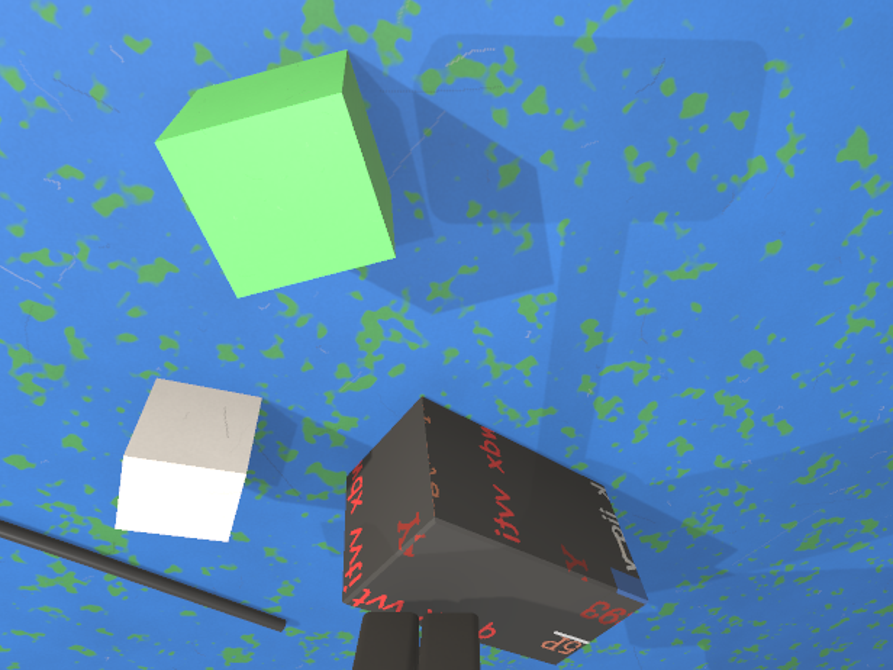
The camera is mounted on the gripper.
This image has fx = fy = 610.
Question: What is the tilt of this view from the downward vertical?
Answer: 37 deg

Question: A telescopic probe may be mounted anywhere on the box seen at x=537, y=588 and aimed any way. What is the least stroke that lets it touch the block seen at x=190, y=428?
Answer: 2.9 cm

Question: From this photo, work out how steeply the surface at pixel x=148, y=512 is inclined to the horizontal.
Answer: 0 deg

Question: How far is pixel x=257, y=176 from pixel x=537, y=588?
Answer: 12.0 cm

